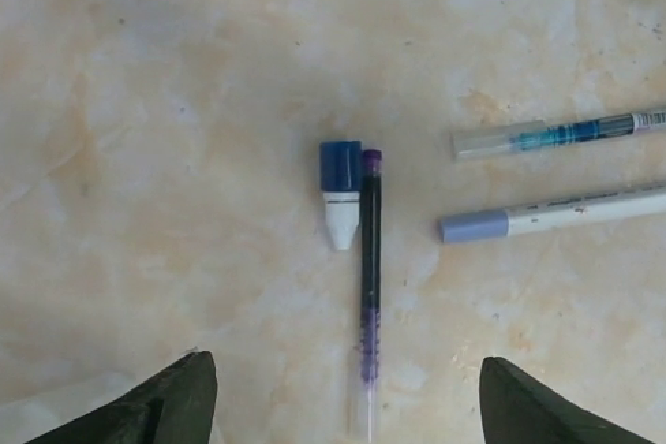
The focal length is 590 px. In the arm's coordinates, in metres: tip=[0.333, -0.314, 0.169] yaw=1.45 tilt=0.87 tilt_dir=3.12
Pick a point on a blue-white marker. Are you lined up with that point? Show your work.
Blue-white marker: at (663, 197)
Going straight down, the gripper lands at: (375, 335)
Gap right in the image ≈ 0.132 m
Gap up in the image ≈ 0.065 m
Image right, in the arm's axes = (cos(yaw), sin(yaw)) = (cos(1.45), sin(1.45)) = (0.121, 0.993)
Image up, in the arm's axes = (-sin(yaw), cos(yaw)) = (-0.993, 0.121)
Move = gap right × image right + gap up × image up = 0.132 × (0.121, 0.993) + 0.065 × (-0.993, 0.121) = (-0.049, 0.139) m
Goal = tip + move = (0.333, -0.314) + (-0.049, 0.139) = (0.284, -0.175) m
Distance to move = √((-0.049)² + 0.139²) = 0.147 m
Lined up (within 0.02 m)? 0.147 ≥ 0.02, so no
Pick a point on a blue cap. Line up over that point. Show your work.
Blue cap: at (339, 152)
Going straight down, the gripper lands at: (375, 335)
Gap right in the image ≈ -0.016 m
Gap up in the image ≈ 0.086 m
Image right, in the arm's axes = (cos(yaw), sin(yaw)) = (cos(1.45), sin(1.45)) = (0.121, 0.993)
Image up, in the arm's axes = (-sin(yaw), cos(yaw)) = (-0.993, 0.121)
Move = gap right × image right + gap up × image up = -0.016 × (0.121, 0.993) + 0.086 × (-0.993, 0.121) = (-0.087, -0.005) m
Goal = tip + move = (0.333, -0.314) + (-0.087, -0.005) = (0.246, -0.319) m
Distance to move = √((-0.087)² + (-0.005)²) = 0.087 m
Lined up before the move (within 0.02 m)? 0.087 ≥ 0.02, so no
